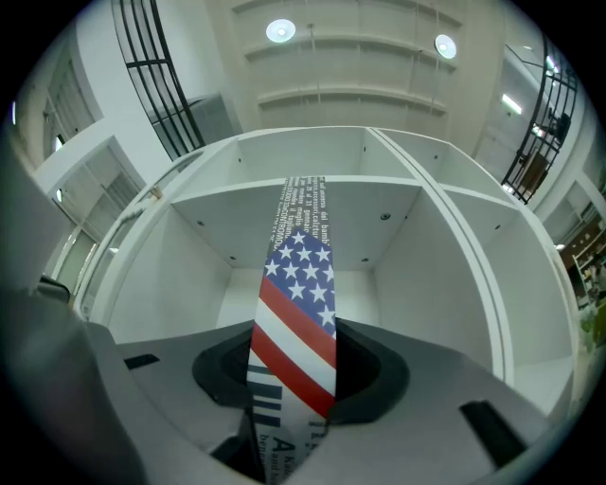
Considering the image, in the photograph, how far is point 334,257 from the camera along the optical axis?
29.7 cm

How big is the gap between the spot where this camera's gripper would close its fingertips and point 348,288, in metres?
0.250

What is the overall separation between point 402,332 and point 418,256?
121 millimetres

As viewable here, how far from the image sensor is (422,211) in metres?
0.147

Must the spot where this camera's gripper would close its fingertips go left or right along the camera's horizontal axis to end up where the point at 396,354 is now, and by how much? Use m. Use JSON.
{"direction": "right", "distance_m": 0.046}

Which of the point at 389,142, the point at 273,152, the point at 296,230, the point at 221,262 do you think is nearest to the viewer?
the point at 296,230

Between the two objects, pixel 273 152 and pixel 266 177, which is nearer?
pixel 273 152

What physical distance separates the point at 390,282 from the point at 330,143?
40.7 centimetres

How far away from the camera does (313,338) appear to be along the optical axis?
7.1 centimetres

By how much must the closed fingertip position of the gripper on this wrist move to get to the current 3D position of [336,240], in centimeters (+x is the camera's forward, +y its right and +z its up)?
(14.3, 6.5, 6.1)

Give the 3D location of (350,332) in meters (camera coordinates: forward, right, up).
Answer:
(0.073, 0.027, -0.050)

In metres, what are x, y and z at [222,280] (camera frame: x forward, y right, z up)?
(0.341, -0.214, -0.095)

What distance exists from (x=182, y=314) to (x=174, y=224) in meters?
0.169

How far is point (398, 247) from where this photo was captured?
8.38 inches

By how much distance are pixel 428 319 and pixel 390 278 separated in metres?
0.117

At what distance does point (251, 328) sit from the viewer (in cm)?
7.9

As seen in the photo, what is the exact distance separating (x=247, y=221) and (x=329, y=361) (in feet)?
0.718

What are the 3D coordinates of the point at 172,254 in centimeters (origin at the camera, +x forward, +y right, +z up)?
(20.0, -23.4, -1.7)

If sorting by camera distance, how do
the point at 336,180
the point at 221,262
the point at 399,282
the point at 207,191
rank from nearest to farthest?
the point at 336,180 < the point at 207,191 < the point at 399,282 < the point at 221,262

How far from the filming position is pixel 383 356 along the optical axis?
4.8 centimetres

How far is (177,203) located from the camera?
19.4cm

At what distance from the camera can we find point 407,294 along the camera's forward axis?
0.178 metres

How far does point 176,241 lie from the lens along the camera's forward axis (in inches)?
8.22

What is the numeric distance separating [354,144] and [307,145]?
0.144 m

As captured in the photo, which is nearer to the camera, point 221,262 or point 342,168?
point 221,262

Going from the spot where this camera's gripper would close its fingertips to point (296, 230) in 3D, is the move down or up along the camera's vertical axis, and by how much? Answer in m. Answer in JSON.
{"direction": "up", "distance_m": 0.064}

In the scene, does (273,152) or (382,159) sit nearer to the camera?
(382,159)
